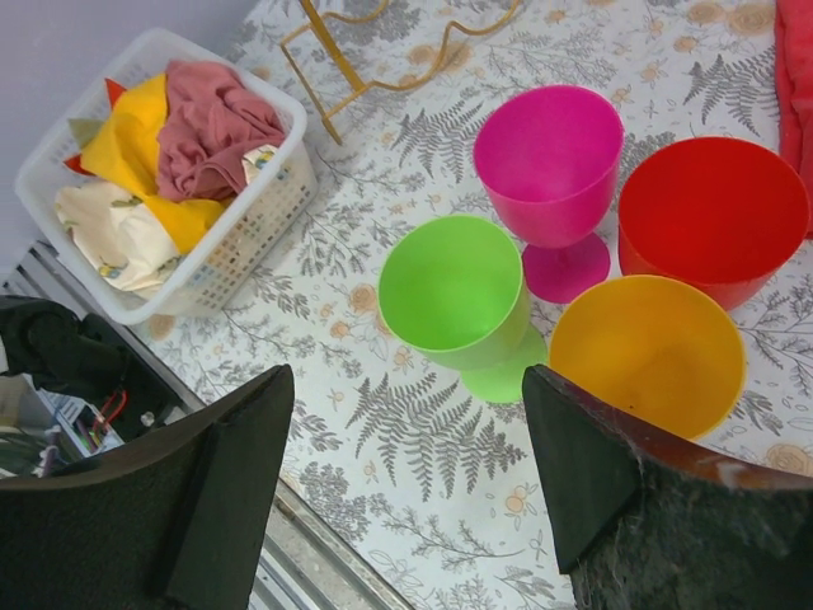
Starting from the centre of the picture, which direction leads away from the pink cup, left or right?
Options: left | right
left
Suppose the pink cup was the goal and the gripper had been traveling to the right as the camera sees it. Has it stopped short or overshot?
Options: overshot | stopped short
stopped short
